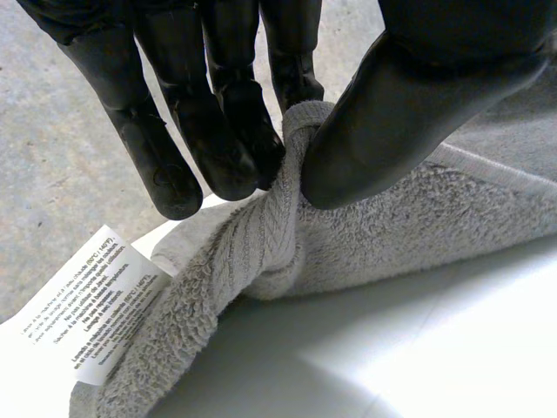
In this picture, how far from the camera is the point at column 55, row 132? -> Approximately 53.0 cm.
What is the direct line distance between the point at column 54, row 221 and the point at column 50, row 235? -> Approximately 2.2 cm.
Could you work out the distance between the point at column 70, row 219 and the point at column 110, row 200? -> Approximately 6.9 cm.
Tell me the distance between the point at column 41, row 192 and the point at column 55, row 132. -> Approximately 9.6 cm.
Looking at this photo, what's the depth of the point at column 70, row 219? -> Approximately 54.3 cm.
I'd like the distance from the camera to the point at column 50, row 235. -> Approximately 52.6 cm.
